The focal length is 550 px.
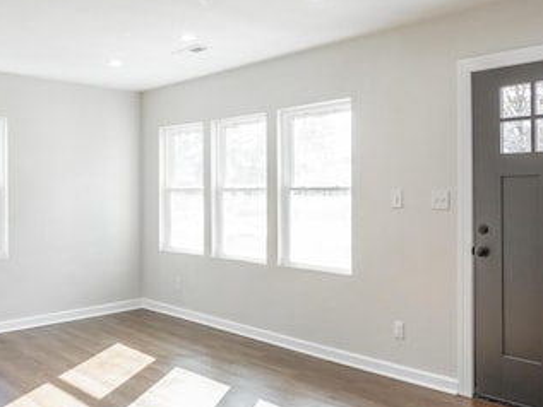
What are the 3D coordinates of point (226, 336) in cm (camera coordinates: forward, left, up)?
(527, 42, -125)

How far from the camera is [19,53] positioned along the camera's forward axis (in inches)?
185

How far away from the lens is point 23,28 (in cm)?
397

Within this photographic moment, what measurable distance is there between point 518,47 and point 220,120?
2.99m

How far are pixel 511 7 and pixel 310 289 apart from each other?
2.61 meters

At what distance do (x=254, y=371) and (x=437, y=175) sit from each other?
1983 mm

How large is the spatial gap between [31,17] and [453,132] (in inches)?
118

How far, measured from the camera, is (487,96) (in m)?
3.55

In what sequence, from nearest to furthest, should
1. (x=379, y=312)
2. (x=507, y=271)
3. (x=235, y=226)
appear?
(x=507, y=271) → (x=379, y=312) → (x=235, y=226)

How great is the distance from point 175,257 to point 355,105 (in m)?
2.86

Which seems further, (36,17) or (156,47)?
(156,47)

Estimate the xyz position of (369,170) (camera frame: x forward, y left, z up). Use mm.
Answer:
(4233, -750, 261)

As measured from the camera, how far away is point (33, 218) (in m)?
5.69

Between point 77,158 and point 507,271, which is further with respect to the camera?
point 77,158

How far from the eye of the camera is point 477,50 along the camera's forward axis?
3.59 m

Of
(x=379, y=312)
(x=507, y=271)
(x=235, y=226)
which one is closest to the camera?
(x=507, y=271)

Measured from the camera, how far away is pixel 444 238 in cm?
378

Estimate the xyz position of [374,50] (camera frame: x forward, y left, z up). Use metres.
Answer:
(4.17, -0.78, 1.17)

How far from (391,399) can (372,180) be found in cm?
156

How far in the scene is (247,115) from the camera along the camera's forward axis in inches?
207

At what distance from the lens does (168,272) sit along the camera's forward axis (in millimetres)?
6226

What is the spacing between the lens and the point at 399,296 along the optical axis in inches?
160
